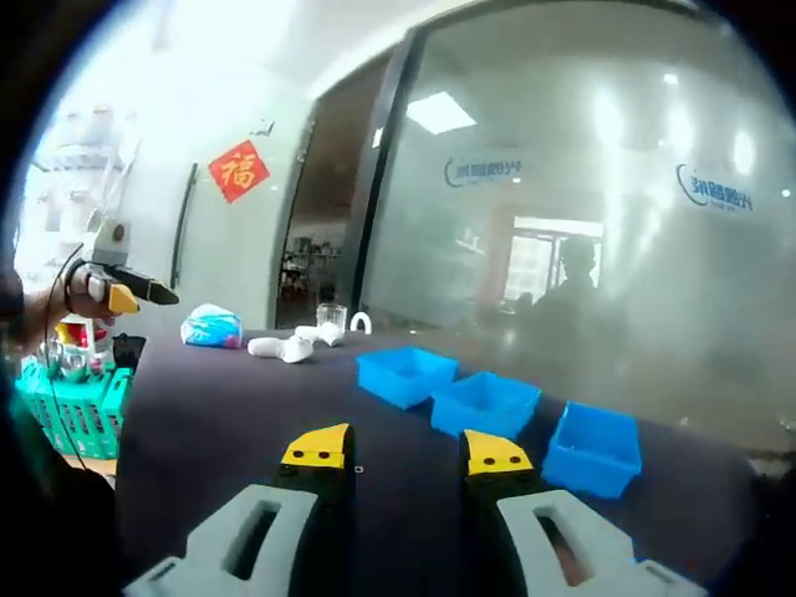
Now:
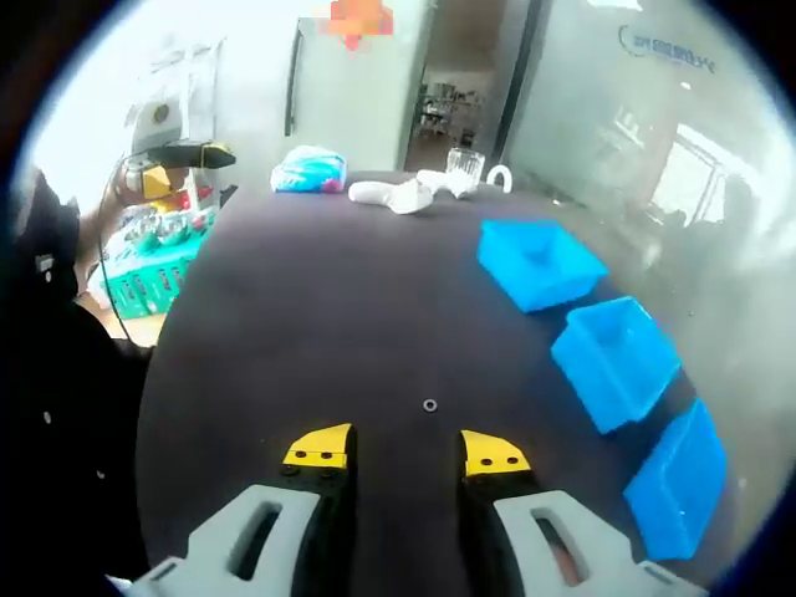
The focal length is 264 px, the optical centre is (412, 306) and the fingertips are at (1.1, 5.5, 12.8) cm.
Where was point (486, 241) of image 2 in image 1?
[363, 370]
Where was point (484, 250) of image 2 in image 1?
[363, 377]
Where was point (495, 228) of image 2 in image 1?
[367, 358]
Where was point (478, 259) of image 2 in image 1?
[360, 385]
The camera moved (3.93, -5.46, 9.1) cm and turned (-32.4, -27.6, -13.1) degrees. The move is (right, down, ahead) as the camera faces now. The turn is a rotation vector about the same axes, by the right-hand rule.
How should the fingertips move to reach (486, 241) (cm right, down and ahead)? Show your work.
Match in image 1: (363, 370)
Lens distortion: too large to triangulate
Estimated depth: about 31.4 cm
Right of the camera: about 9.3 cm
Down from the camera: about -8.1 cm
Offset = (right, down, depth) - fingertips = (9.3, -8.1, 31.4) - (1.1, 5.5, 12.8) = (8.2, -13.6, 18.6) cm
Is that point where the fingertips would close? no
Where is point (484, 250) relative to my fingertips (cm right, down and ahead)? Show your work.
Match in image 1: (363, 377)
Lens distortion: too large to triangulate
Estimated depth: about 32.2 cm
Right of the camera: about 9.2 cm
Down from the camera: about -7.1 cm
Offset = (right, down, depth) - fingertips = (9.2, -7.1, 32.2) - (1.1, 5.5, 12.8) = (8.1, -12.6, 19.4) cm
Is that point where the fingertips would close? no
